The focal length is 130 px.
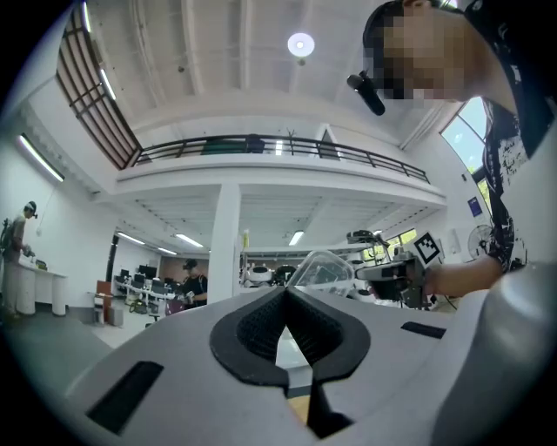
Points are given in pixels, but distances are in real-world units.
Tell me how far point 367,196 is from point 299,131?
12.058 feet

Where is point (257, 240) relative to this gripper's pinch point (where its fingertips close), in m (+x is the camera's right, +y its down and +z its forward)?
(-0.815, 0.615, 4.225)

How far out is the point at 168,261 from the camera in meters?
4.922

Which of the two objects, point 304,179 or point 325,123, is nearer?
point 304,179

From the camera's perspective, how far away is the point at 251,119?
375.8 cm

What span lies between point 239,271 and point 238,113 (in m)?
3.387

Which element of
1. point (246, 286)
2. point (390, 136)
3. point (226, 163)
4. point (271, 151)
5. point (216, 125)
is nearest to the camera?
point (246, 286)

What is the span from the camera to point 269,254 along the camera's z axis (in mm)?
1601

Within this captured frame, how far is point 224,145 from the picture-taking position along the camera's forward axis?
2066mm

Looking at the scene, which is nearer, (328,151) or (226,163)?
(226,163)

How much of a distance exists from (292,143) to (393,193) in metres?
2.070

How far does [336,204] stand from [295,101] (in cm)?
302.3

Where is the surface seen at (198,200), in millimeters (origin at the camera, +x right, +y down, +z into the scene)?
(-1521, -372, 2186)

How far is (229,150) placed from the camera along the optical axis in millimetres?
2018

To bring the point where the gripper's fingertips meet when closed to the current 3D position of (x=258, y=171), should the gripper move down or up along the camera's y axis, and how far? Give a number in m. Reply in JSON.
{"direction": "up", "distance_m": 0.704}

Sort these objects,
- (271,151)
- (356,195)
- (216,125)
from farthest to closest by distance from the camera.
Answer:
(216,125) → (271,151) → (356,195)

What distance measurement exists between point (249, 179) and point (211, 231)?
8.169 ft

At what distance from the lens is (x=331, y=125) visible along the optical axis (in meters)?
2.931

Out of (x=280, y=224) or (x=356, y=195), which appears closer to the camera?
(x=356, y=195)

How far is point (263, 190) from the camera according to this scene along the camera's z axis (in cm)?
171.4

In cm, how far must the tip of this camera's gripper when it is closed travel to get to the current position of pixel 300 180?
168.0

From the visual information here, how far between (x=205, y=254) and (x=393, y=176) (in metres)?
6.927

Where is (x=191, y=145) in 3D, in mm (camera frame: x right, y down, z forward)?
(-1687, -1436, 2003)

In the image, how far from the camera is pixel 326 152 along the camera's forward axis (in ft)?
7.817

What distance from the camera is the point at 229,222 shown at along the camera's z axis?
4.452 ft

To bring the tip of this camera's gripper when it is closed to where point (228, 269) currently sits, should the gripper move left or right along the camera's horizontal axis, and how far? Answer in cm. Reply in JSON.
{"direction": "left", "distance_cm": 52.6}

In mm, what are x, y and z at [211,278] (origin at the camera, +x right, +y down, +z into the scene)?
(-668, 547, 1109)
